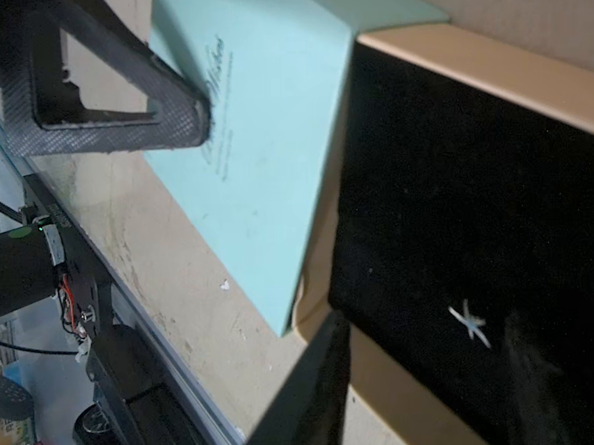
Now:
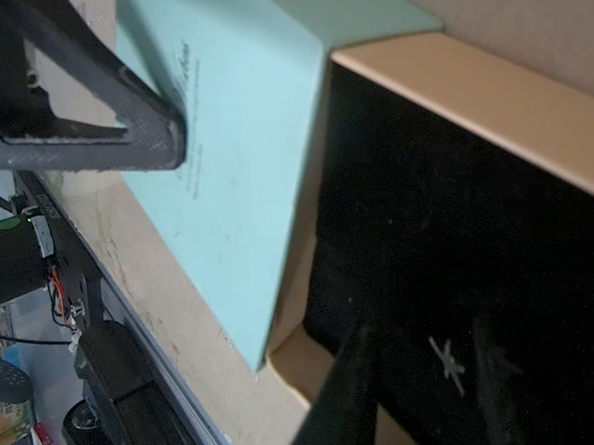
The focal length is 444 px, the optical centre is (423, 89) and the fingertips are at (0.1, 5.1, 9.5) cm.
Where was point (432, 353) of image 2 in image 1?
[450, 311]
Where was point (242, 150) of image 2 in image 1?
[270, 131]
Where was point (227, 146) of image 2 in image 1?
[256, 128]
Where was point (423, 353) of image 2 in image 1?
[441, 312]
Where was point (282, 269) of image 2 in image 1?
[309, 237]
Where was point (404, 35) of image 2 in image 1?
[418, 24]
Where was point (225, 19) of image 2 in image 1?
[262, 9]
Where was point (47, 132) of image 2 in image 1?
[81, 119]
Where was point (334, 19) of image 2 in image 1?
[358, 8]
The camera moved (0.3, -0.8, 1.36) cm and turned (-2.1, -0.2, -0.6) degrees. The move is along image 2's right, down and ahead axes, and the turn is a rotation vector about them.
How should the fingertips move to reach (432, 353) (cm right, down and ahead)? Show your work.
In image 1: (450, 311)
Lens distortion: small
Corrected for the turn = (450, 311) rotated by (2.1, 0.2, 0.6) degrees = (449, 291)
Disparity in y = 291 - 353 = -62 px
Pixels from centre = 291 - 89 = 202 px
Depth = (focal length * move down - pixels from centre * move ahead) / disparity = (444 * (-0.8) - 202 * 1.36) / (-62) = (-355.2 - 274.72) / (-62) = -629.92 / (-62) = 10.2 cm
Right of the camera ~ 0.2 cm
Down from the camera ~ 5.7 cm
From the fingertips = (right, down, depth) - fingertips = (0.2, 5.7, 10.2) - (0.1, 5.1, 9.5) = (0.1, 0.6, 0.7) cm
Is that point where the fingertips would close? yes
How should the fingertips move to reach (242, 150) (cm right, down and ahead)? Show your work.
In image 1: (270, 131)
Lens distortion: small
Corrected for the turn = (270, 131) rotated by (2.1, 0.2, 0.6) degrees = (272, 113)
Disparity in y = 113 - 150 = -37 px
Pixels from centre = 113 - 89 = 24 px
Depth = (focal length * move down - pixels from centre * move ahead) / disparity = (444 * (-0.8) - 24 * 1.36) / (-37) = (-355.2 - 32.64) / (-37) = -387.84 / (-37) = 10.5 cm
Right of the camera = (x - centre x) * depth / focal length = (242 - 423) * 10.5 / 444 = -4.3 cm
Down from the camera = (y - centre y) * depth / focal length = (150 - 89) * 10.5 / 444 = 1.4 cm
From the fingertips = (right, down, depth) - fingertips = (-4.3, 1.4, 10.5) - (0.1, 5.1, 9.5) = (-4.4, -3.7, 1.0) cm
Is that point where the fingertips would close? no
